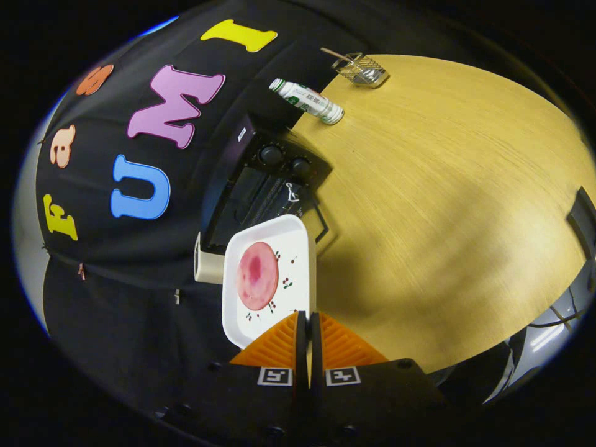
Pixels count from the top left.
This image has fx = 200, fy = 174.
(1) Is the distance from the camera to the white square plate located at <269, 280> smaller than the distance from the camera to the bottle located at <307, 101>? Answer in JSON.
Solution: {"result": true}
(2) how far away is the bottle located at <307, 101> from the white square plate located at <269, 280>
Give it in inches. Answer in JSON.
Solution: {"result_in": 16.6}
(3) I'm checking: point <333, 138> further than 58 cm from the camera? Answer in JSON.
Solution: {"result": false}
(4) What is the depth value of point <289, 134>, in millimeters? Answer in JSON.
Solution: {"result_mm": 405}
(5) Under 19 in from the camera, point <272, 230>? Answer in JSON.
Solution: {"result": true}
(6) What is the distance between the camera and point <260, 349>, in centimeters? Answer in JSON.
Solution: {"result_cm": 8.8}
